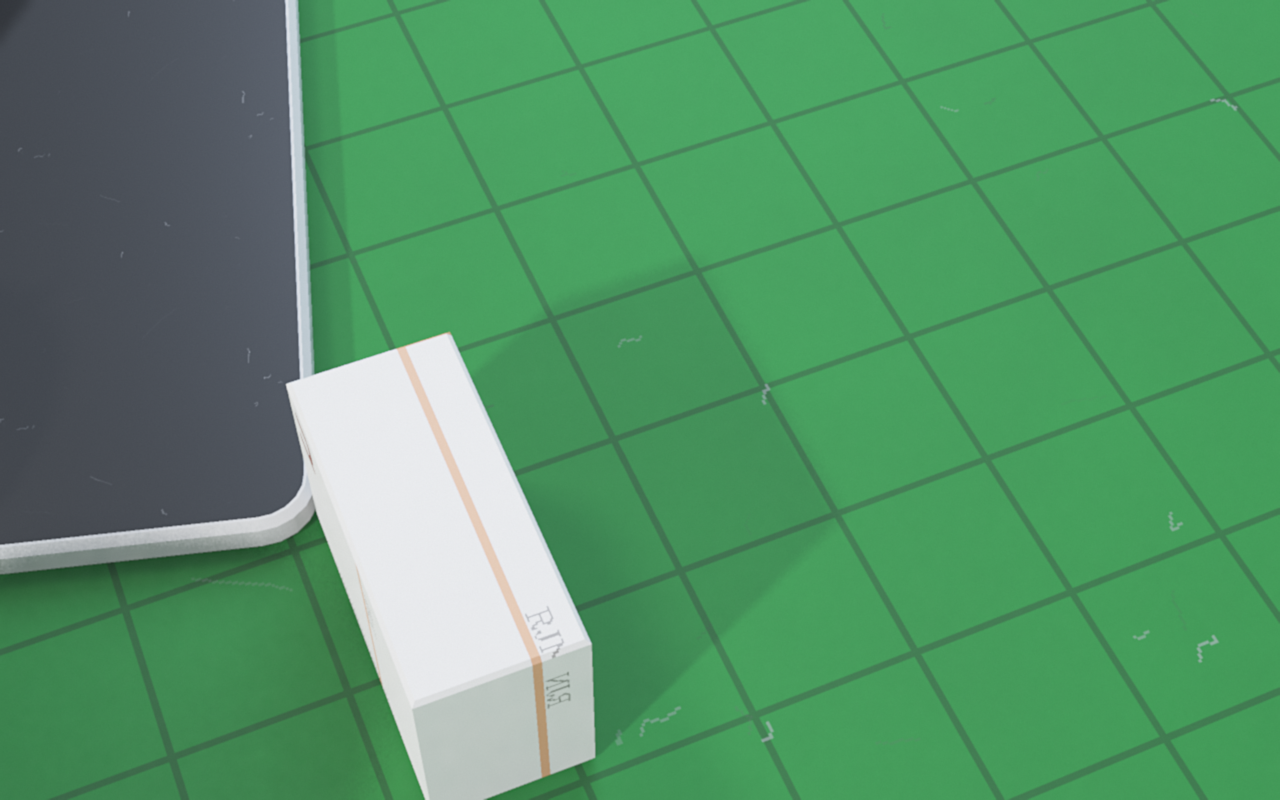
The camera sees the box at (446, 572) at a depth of 32 cm.
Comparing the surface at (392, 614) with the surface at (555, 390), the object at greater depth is the surface at (555, 390).
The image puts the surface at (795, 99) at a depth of 44 cm.
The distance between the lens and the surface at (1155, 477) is 38 cm.
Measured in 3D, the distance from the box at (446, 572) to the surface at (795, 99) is 17 cm.
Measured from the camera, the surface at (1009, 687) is 35 cm away.
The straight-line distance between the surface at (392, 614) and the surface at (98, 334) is 11 cm.
